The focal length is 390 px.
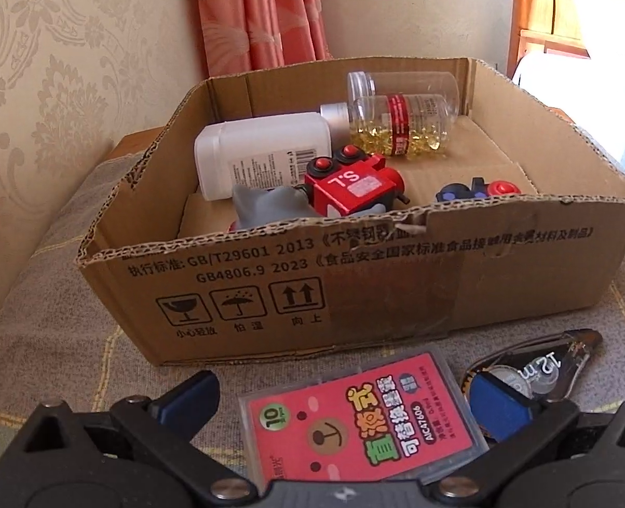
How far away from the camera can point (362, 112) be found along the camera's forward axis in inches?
10.16

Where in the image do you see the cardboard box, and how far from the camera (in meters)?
(504, 268), 0.146 meters

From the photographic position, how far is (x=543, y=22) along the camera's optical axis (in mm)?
930

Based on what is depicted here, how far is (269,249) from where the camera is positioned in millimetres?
133

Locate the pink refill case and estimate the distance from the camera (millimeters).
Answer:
[363,422], 133 millimeters

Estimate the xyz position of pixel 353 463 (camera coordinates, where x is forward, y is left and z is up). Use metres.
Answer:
(0.122, -0.014, -0.074)

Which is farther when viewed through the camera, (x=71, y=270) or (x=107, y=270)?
(x=71, y=270)

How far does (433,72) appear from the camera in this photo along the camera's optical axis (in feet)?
0.98

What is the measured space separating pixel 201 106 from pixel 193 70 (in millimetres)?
518

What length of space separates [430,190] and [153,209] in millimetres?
167

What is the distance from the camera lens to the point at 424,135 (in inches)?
10.20

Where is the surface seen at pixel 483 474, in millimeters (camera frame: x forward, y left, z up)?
(55, -30, -39)

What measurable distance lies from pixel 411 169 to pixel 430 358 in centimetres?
15.3

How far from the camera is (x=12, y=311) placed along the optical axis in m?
0.22

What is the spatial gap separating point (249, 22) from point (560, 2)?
39.17 inches

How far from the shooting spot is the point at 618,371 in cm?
14.5

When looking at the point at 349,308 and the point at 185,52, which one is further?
the point at 185,52

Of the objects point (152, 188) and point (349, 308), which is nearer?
point (349, 308)

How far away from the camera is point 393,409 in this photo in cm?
13.5
